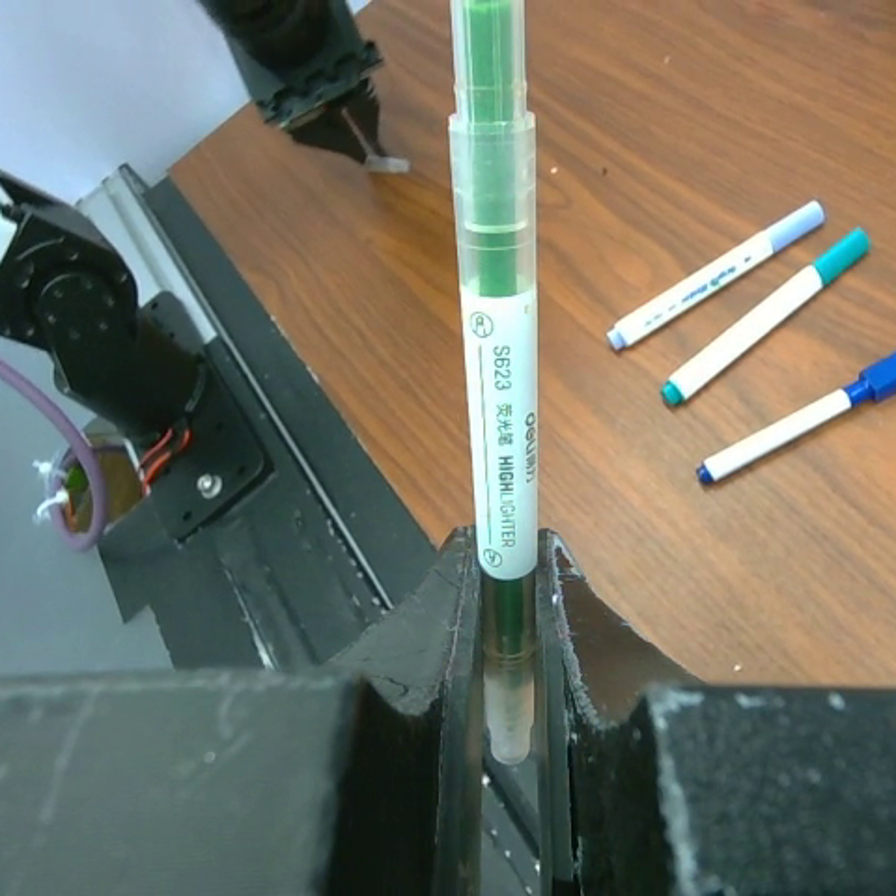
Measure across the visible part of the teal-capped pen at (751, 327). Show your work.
Actual size ≈ 12.2 cm
Opposite edges: (664, 399), (865, 235)
Size in pixels = √((865 - 664)² + (399 - 235)²) = 259 px
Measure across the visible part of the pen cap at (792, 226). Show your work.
Actual size ≈ 2.9 cm
Opposite edges: (771, 240), (822, 208)
Size in pixels = √((822 - 771)² + (240 - 208)²) = 60 px
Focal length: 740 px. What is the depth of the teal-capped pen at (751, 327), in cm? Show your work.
Distance = focal length × actual size / size in pixels = 740 × 12.2 / 259 = 34.9 cm
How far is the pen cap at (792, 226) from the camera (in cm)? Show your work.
Distance = focal length × actual size / size in pixels = 740 × 2.9 / 60 = 35.8 cm
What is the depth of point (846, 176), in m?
0.374
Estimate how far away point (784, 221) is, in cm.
36.3
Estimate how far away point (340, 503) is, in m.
0.397
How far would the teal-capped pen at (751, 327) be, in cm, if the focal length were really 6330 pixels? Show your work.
Distance = focal length × actual size / size in pixels = 6330 × 12.2 / 259 = 298.2 cm
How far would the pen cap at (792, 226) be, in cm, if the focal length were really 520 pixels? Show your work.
Distance = focal length × actual size / size in pixels = 520 × 2.9 / 60 = 25.1 cm
